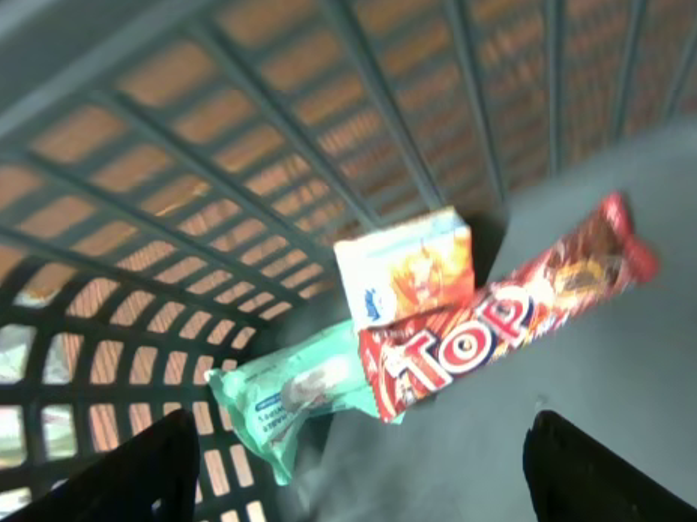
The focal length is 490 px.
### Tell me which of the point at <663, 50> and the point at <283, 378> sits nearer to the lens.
The point at <663, 50>.

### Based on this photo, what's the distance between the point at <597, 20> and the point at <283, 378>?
23.7 cm.

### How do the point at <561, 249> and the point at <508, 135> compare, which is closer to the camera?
The point at <508, 135>.

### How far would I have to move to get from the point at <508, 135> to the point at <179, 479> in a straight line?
20.9 cm.

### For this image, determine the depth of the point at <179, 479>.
8.7 cm.

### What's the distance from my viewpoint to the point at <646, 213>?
27.8 cm.

